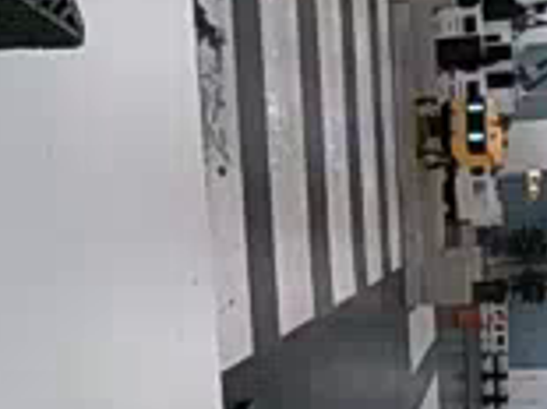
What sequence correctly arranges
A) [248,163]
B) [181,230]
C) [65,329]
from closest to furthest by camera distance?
1. [65,329]
2. [181,230]
3. [248,163]

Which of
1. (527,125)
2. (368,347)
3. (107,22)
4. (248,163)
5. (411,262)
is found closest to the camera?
(107,22)

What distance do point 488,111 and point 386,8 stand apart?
149.6 cm

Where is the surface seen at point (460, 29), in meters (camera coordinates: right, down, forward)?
(2.174, -2.020, 8.817)

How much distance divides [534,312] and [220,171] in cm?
851.7

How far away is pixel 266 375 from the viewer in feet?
9.759

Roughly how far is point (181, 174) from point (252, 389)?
2.343 metres

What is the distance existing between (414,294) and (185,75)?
240.67 inches

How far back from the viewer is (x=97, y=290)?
47.2cm

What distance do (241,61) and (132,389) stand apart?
2.502 meters

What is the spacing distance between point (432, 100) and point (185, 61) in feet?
21.978

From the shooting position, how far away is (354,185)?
4697 millimetres

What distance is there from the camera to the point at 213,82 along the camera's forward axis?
2654mm

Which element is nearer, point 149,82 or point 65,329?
point 65,329

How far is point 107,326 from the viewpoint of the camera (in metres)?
0.480

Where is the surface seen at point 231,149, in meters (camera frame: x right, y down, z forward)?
(-0.141, -0.189, 2.758)

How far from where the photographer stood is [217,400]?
621 millimetres

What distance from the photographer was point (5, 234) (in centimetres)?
39.6

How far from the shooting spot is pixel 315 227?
3801 mm

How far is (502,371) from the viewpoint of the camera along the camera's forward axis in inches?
398.17

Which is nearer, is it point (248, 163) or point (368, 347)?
point (248, 163)

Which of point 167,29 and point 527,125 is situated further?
point 527,125

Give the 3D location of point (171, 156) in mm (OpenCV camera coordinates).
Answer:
(-73, -34, 577)
